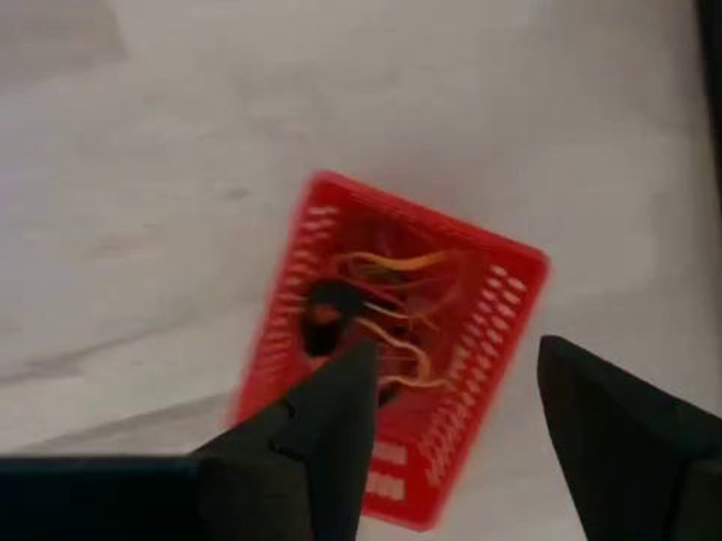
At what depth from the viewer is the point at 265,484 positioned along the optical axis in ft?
0.154

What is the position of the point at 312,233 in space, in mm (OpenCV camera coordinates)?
(-22, -17, 233)

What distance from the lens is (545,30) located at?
0.804 ft

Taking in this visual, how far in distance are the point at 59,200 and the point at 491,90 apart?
0.793 feet

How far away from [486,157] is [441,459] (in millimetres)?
170

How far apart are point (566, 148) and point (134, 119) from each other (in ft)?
0.763

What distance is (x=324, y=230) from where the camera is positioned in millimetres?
241

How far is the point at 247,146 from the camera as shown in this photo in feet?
0.879

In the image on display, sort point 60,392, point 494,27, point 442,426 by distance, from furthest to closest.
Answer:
point 60,392 > point 442,426 > point 494,27

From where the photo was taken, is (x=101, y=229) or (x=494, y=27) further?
(x=101, y=229)

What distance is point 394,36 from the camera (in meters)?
0.252

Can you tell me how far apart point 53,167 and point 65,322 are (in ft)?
0.287

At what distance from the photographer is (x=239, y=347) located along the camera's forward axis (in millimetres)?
293

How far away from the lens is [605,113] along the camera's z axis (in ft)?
0.823

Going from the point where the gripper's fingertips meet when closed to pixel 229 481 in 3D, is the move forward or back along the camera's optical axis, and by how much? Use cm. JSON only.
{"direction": "back", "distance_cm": 6.7}

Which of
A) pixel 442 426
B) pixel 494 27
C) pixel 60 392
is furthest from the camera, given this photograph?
pixel 60 392

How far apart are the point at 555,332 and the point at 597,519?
0.218 m

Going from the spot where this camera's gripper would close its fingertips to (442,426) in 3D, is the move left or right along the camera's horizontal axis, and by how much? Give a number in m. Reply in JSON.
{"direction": "right", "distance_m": 0.026}

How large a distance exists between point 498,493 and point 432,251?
16.8cm

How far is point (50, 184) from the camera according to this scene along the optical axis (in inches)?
10.99

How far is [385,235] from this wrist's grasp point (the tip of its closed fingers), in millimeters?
158

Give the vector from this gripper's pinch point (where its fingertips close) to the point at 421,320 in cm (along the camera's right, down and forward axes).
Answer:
(1.3, 0.9, 16.2)

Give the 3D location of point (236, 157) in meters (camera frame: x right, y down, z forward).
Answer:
(-0.066, -0.061, 0.270)

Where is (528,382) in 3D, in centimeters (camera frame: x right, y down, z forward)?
(10.3, 6.8, 28.6)

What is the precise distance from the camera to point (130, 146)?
272 millimetres

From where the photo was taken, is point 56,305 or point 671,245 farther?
point 56,305

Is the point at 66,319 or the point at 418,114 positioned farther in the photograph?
the point at 66,319
